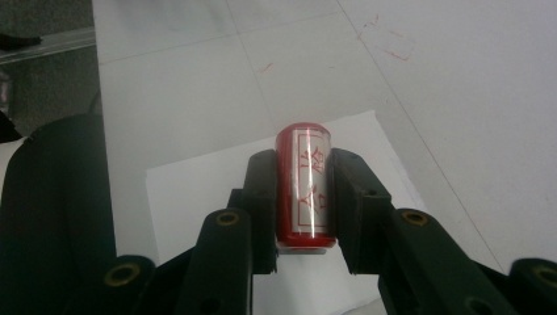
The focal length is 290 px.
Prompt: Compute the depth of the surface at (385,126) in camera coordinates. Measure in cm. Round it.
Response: 19 centimetres, roughly.

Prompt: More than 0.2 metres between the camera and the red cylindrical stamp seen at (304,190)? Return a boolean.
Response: False

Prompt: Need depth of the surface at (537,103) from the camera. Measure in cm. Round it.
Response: 21 centimetres.

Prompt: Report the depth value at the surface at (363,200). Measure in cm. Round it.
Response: 7 centimetres from the camera.

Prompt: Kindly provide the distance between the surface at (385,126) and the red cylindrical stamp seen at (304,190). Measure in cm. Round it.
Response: Looks like 13 centimetres.

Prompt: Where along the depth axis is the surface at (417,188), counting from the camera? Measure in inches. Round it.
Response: The surface at (417,188) sits about 7 inches away.

